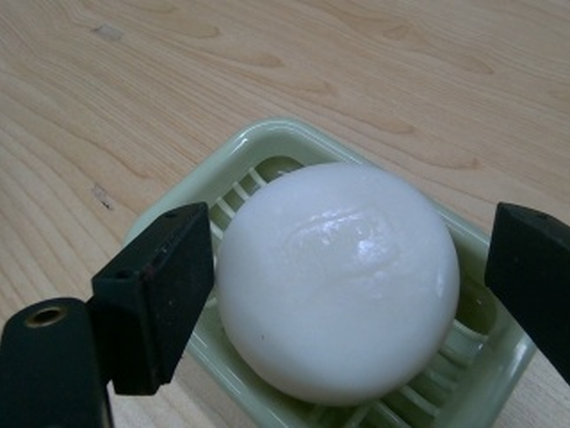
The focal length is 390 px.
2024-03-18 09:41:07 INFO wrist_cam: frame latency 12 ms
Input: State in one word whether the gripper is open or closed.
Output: Open
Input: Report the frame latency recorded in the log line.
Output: 12 ms
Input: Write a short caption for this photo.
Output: Round white soap in a green dish
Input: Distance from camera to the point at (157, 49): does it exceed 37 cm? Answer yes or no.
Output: no
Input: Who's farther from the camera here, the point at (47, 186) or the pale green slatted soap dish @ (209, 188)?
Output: point at (47, 186)
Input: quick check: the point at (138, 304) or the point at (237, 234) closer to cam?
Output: point at (138, 304)
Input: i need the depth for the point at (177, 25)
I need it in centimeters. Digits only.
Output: 24.3
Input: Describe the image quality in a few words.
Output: Slightly soft and a little grainy
